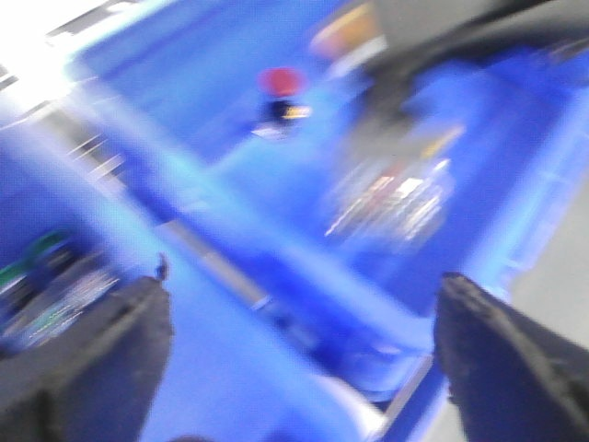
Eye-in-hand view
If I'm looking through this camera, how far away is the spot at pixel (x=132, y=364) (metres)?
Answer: Roughly 0.082 metres.
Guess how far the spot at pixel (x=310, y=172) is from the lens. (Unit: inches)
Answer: Roughly 18.4 inches.
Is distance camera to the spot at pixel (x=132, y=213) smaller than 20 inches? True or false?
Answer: True.
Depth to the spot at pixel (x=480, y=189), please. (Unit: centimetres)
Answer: Roughly 46.5 centimetres.
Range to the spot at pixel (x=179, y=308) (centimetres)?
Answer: Roughly 23.6 centimetres.
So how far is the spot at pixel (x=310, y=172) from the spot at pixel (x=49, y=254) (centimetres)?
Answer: Roughly 24.9 centimetres.
